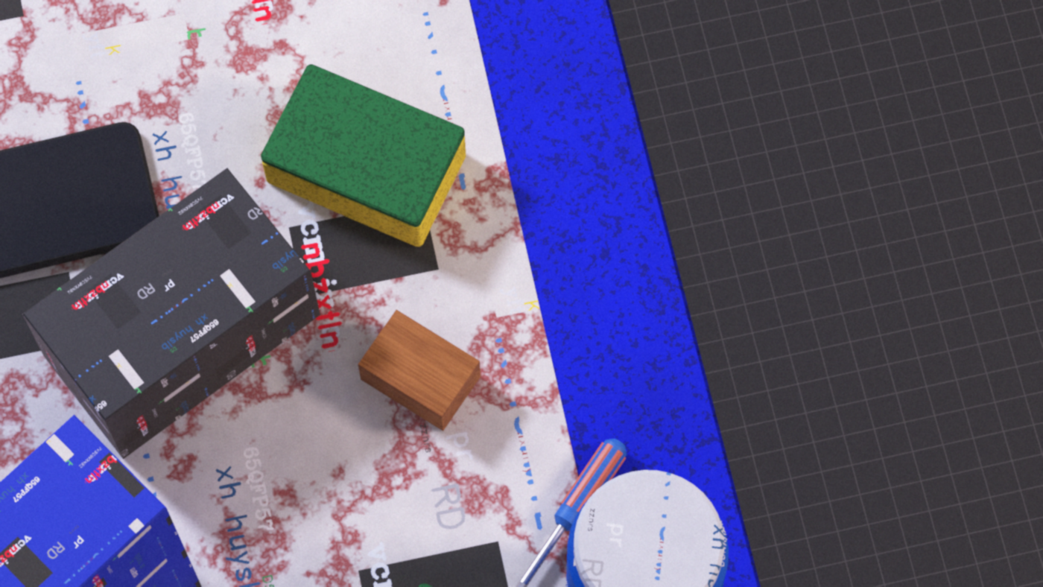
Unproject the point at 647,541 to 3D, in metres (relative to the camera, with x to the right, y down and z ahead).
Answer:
(0.059, 0.116, 1.414)

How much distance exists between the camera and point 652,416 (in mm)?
1589

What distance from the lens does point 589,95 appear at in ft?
5.408

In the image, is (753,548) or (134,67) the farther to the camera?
(753,548)

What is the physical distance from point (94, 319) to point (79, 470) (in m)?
0.141

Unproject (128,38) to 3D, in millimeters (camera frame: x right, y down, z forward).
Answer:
(-216, -140, 1660)

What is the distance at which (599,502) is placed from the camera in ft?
4.658

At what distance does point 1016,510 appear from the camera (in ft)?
8.138

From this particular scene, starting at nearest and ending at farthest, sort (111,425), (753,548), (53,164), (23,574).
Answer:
1. (23,574)
2. (111,425)
3. (53,164)
4. (753,548)

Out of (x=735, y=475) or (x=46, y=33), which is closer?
(x=46, y=33)

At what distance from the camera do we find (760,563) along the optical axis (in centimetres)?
246.7

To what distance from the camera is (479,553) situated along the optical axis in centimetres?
156.4

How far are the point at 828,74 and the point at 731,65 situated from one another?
0.273ft

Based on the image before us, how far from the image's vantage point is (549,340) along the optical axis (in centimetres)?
160.3

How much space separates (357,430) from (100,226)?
0.178m

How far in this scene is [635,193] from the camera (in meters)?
1.630

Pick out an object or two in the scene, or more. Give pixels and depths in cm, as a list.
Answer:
- box [174, 312]: 153.2 cm
- block [419, 369]: 156.9 cm

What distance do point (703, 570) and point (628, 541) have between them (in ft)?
0.124
